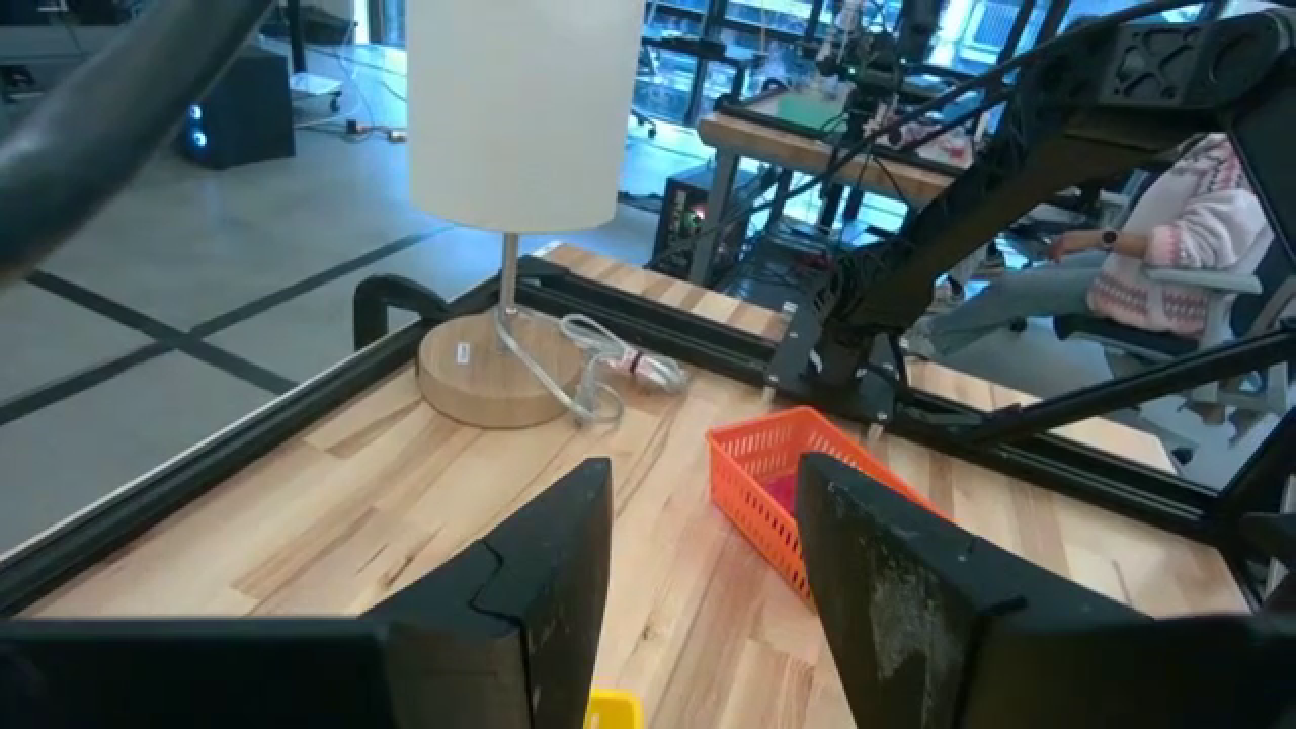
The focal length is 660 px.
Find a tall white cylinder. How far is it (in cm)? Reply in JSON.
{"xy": [519, 61], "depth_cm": 40.5}
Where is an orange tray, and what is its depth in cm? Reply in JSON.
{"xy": [758, 446], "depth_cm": 52.1}
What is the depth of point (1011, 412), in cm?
60.0
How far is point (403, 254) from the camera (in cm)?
276.3
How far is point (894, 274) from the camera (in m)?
0.536
